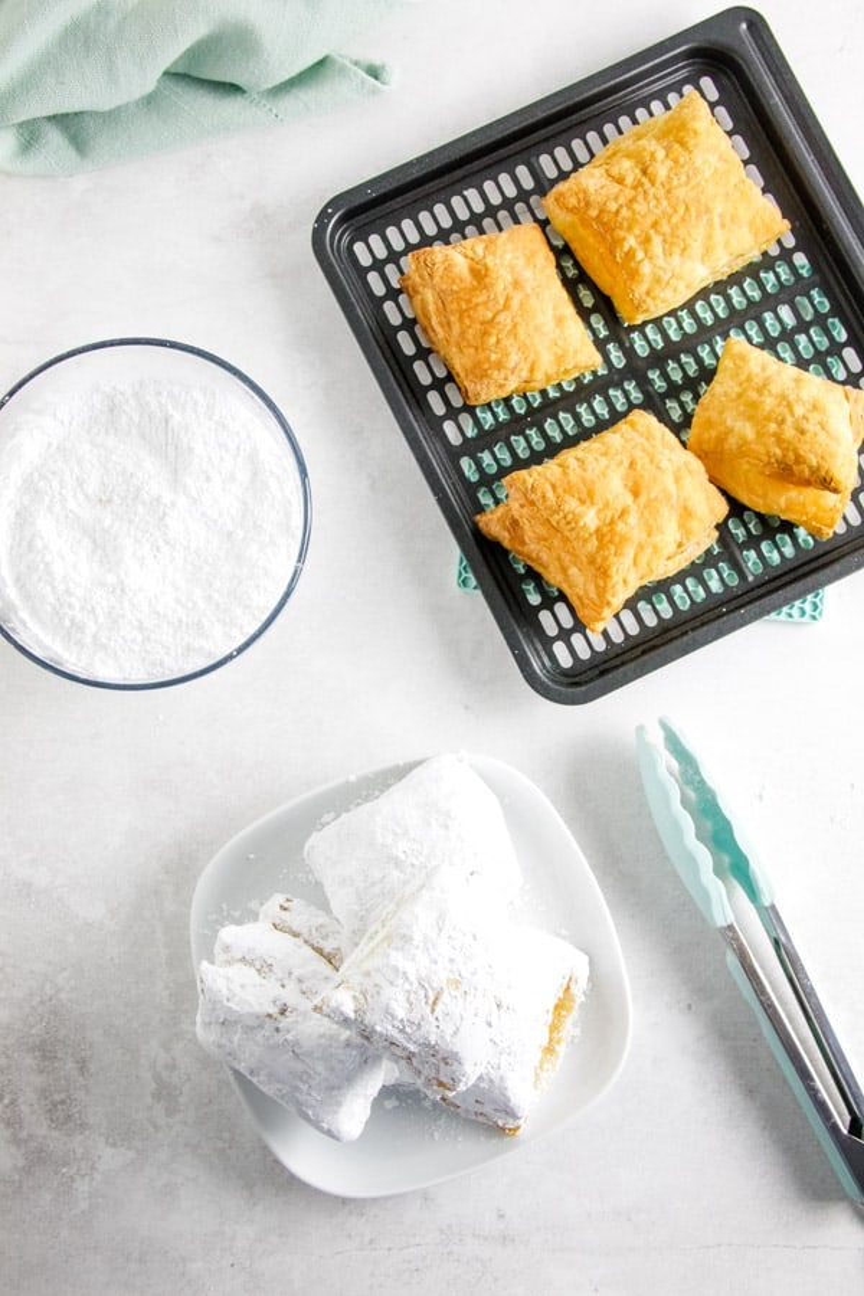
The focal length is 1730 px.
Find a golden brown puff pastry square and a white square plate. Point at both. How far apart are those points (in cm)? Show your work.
Golden brown puff pastry square: pixel (664, 212), depth ≈ 87.8 cm
White square plate: pixel (403, 1113), depth ≈ 89.4 cm
Difference in the image plane ≈ 48.1 cm
Depth difference = 89.4 - 87.8 = 1.6 cm
Distance = √(difference in the image plane² + depth difference²) = √(48.1² + 1.6²) = 48.1 cm
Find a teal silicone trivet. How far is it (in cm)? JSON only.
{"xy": [782, 614], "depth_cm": 93.6}
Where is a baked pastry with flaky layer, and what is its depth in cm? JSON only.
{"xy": [462, 1000], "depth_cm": 80.8}
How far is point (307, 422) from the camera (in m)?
0.942
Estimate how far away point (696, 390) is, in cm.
91.1
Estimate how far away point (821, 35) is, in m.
0.946
